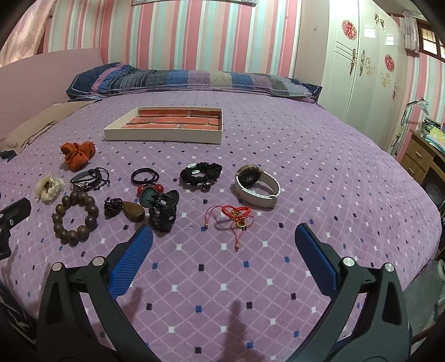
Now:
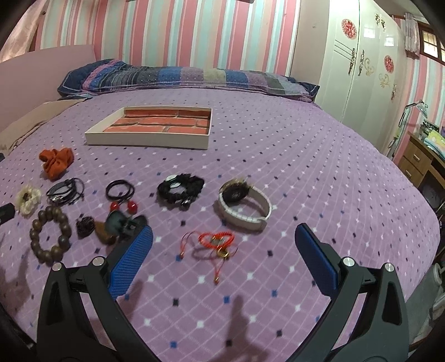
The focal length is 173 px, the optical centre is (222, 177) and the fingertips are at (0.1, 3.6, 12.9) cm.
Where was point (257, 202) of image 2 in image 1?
[267, 185]
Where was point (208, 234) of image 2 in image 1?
[229, 207]
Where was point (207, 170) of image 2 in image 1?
[222, 160]
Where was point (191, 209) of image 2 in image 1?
[211, 191]
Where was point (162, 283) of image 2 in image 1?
[189, 251]
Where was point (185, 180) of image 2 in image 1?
[205, 168]
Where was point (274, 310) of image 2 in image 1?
[288, 275]
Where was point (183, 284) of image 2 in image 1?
[207, 251]
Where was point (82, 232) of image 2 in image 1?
[111, 211]
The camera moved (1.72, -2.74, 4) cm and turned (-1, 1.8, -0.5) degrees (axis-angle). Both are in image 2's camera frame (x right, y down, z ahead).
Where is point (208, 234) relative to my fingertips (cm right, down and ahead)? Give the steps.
In image 1: (229, 207)
Lens distortion: too large to triangulate
Depth ≈ 17.9 cm
Right of the camera ≈ -1.4 cm
Down from the camera ≈ 6.2 cm
Offset = (right, down, depth) - fingertips = (-1.4, 6.2, 17.9) - (0.1, 3.6, 12.9) = (-1.5, 2.6, 5.0) cm
Between the fingers? no
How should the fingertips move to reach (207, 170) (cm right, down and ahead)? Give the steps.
In image 1: (222, 160)
Lens distortion: small
Without the rotation = (222, 160) rotated by (1, -1.8, 0.5) degrees = (217, 157)
Parallax in y = 157 - 170 = -13 px
Pixels from centre = 157 - 177 = -20 px
Depth = (focal length * move down - pixels from centre * move ahead) / parallax = (173 * (-2.74) - (-20) * 4) / (-13) = (-474.02 - (-80)) / (-13) = -394.02 / (-13) = 30.3 cm
Right of the camera = (x - centre x) * depth / focal length = (207 - 222) * 30.3 / 173 = -2.6 cm
Down from the camera = (y - centre y) * depth / focal length = (170 - 177) * 30.3 / 173 = -1.2 cm
Offset = (right, down, depth) - fingertips = (-2.6, -1.2, 30.3) - (0.1, 3.6, 12.9) = (-2.7, -4.8, 17.4) cm
Between the fingers? no
